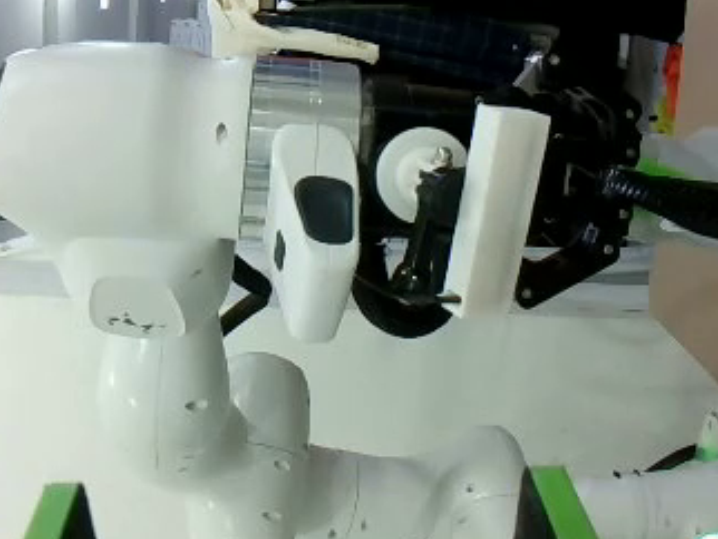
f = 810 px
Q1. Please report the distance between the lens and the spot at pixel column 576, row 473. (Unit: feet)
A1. 7.0 ft.

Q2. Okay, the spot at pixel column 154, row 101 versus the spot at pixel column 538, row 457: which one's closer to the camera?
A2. The spot at pixel column 154, row 101.

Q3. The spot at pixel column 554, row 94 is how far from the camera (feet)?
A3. 1.2 ft.

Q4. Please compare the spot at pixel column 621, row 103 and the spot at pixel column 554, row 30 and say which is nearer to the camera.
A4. The spot at pixel column 621, row 103.

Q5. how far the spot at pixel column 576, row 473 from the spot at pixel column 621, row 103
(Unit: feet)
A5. 6.3 ft.

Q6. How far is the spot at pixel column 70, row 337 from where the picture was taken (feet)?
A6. 6.0 ft.

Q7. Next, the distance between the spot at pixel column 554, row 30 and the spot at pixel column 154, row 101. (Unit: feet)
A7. 5.7 ft.

